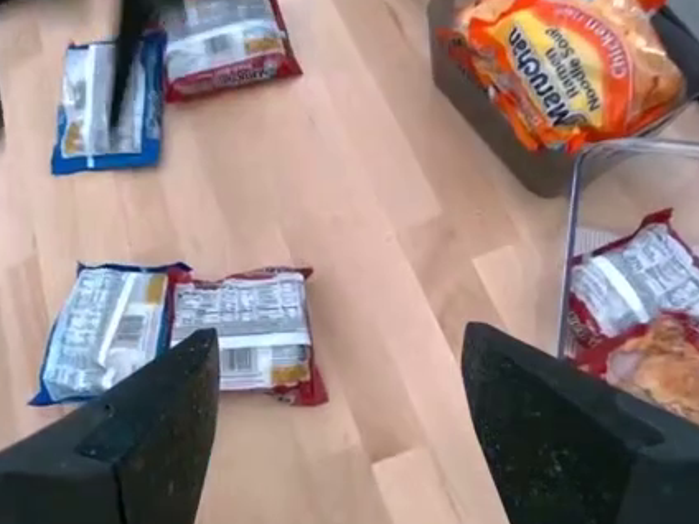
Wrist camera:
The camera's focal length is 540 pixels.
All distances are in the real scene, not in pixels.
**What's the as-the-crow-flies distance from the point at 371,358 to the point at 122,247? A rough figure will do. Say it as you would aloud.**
twenty-six centimetres

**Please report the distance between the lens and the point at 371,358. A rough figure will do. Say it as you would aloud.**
forty-four centimetres

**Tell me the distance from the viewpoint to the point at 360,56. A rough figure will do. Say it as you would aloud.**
fifty-five centimetres

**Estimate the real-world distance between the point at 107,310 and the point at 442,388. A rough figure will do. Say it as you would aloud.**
twenty-eight centimetres

